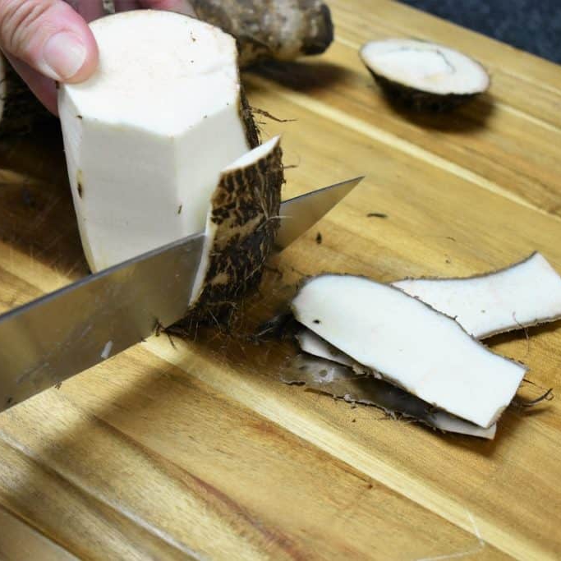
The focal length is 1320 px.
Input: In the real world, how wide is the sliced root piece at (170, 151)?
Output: 6.5 centimetres
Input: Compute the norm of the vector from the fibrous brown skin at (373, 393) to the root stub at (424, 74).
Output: 19.5 centimetres
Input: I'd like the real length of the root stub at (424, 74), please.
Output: 5.9 centimetres
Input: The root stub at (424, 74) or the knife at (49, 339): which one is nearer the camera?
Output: The knife
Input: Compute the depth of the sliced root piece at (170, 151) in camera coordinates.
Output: 43.5 centimetres
